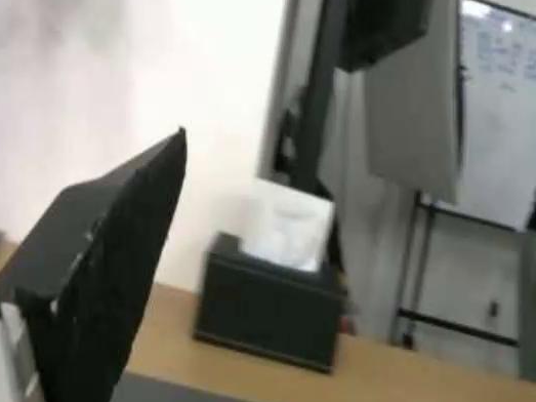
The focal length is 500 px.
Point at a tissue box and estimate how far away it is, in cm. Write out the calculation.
Pixel: (262, 308)
Edge pixels: (203, 284), (340, 320)
Apparent size = √((340 − 203)² + (320 − 284)²) = 142 px
Real size ≈ 19.3 cm
Distance = focal length × real size ÷ apparent size = 500 × 19.3 ÷ 142 = 68.0 cm
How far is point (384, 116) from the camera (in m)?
2.123
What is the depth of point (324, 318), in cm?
69.5
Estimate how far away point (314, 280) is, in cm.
70.3
